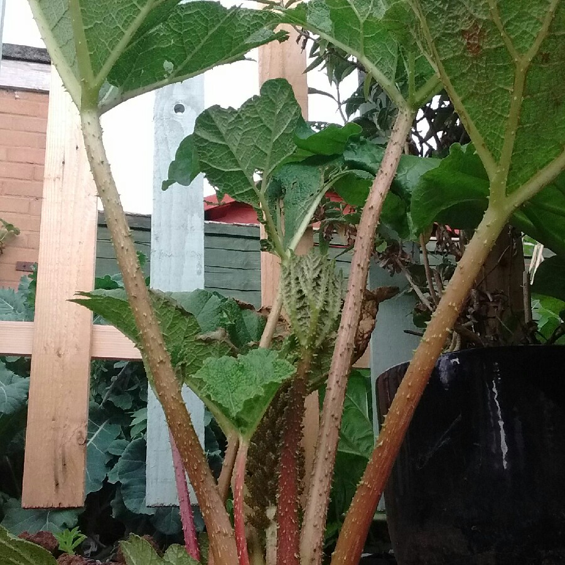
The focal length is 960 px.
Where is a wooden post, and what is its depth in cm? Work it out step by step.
Position in the image: (270, 263)
Edge pixels: (285, 26), (304, 497)
Apparent size = sqrt((304 - 285)^2 + (497 - 26)^2) = 471 px
Physical size ≈ 80.9 cm
Distance = focal length * physical size / apparent size = 960 * 80.9 / 471 = 164.9 cm
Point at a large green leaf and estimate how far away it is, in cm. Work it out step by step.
Position in the image: (190, 45)
Edge pixels: (109, 75), (273, 15)
Apparent size = sqrt((273 - 109)^2 + (75 - 15)^2) = 175 px
Physical size ≈ 22.3 cm
Distance = focal length * physical size / apparent size = 960 * 22.3 / 175 = 122.3 cm
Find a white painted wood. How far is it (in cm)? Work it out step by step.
Position in the image: (174, 261)
Edge pixels: (165, 503), (184, 82)
Apparent size = sqrt((184 - 165)^2 + (503 - 82)^2) = 421 px
Physical size ≈ 74.8 cm
Distance = focal length * physical size / apparent size = 960 * 74.8 / 421 = 170.6 cm
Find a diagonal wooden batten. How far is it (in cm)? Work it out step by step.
Position in the image: (63, 316)
Edge pixels: (53, 68), (53, 505)
Apparent size = 505 - 68 = 437 px
Physical size ≈ 74.8 cm
Distance = focal length * physical size / apparent size = 960 * 74.8 / 437 = 164.3 cm
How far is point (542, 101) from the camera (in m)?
1.069
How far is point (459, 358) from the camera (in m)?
1.210
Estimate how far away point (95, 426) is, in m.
1.981
